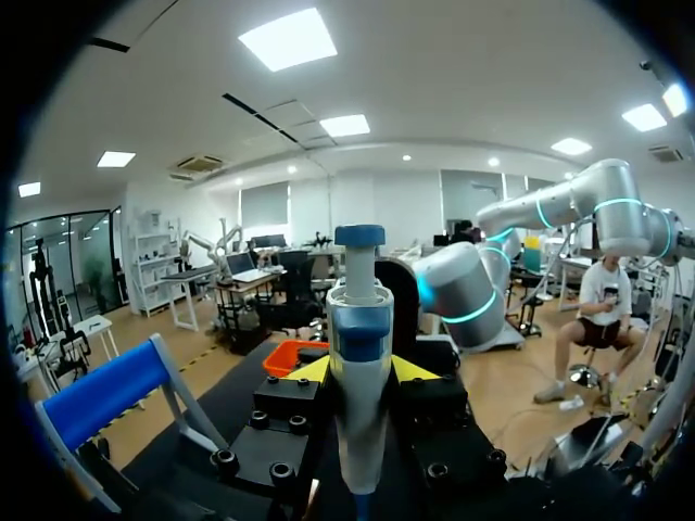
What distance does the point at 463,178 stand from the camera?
4671 mm

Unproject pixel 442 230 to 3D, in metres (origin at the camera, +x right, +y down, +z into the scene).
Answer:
(1.921, -0.929, 4.969)

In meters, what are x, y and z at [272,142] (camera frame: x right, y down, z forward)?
(-1.347, -2.013, 3.019)

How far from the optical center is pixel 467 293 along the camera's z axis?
0.291 metres

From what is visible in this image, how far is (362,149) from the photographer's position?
11.320 feet

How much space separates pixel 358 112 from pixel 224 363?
3175mm

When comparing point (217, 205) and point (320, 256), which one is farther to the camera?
point (217, 205)

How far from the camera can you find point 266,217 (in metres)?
5.560

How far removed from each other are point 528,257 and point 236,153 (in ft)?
14.653

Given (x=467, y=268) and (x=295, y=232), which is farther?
(x=295, y=232)

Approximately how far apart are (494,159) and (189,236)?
5059mm

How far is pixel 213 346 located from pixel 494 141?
490.2cm

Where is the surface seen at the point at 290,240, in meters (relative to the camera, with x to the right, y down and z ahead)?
(-1.695, -0.774, 5.572)

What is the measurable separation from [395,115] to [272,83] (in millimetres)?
1600

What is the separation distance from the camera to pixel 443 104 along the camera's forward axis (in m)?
2.009

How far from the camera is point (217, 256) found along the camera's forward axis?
2.448 meters

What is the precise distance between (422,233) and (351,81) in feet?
12.551

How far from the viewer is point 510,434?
0.892m

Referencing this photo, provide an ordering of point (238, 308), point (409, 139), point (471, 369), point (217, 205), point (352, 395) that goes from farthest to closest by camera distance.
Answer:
1. point (217, 205)
2. point (409, 139)
3. point (238, 308)
4. point (471, 369)
5. point (352, 395)

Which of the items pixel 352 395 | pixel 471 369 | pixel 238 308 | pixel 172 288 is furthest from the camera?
pixel 172 288

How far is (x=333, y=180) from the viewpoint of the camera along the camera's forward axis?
5.149m

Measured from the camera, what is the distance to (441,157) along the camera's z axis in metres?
3.816
